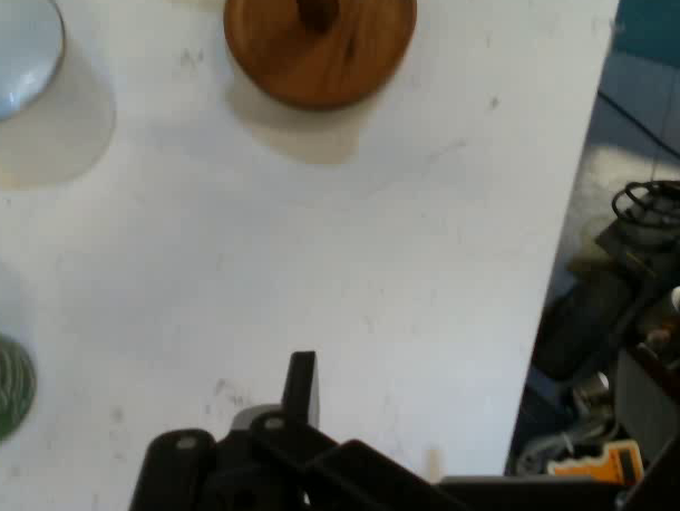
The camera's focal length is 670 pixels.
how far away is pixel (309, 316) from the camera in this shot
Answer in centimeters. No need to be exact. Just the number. 46
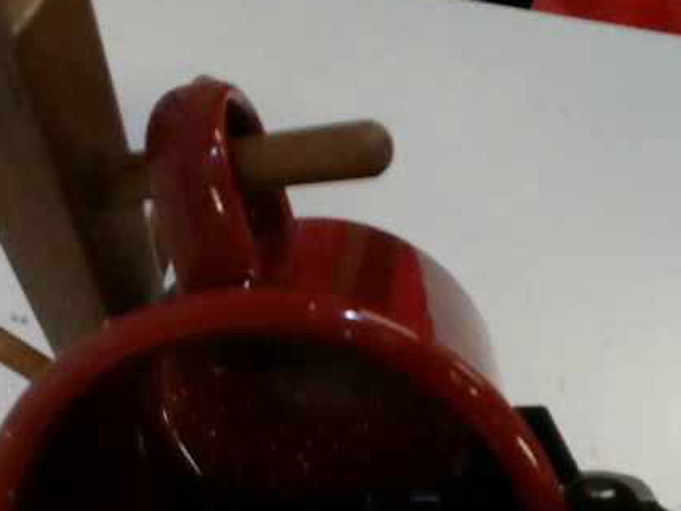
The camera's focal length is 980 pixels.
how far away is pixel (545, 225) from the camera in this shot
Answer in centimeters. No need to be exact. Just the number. 52
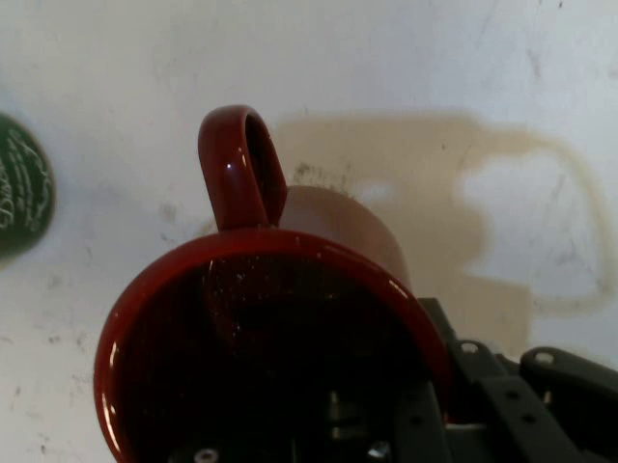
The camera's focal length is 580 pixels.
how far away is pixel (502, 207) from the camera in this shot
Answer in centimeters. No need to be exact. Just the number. 26
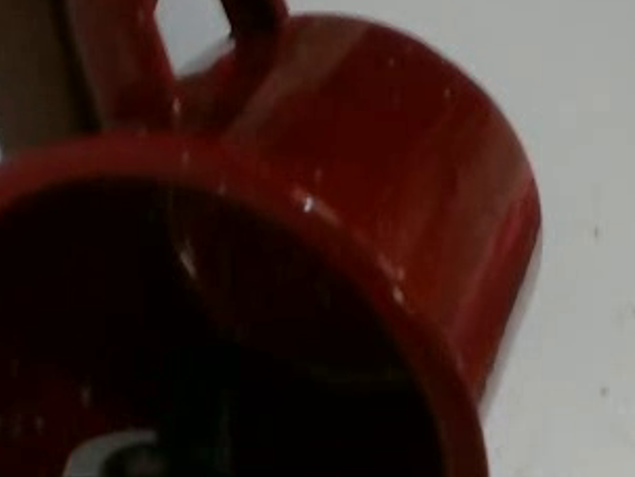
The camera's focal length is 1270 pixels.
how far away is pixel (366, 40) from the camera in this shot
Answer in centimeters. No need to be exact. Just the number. 24
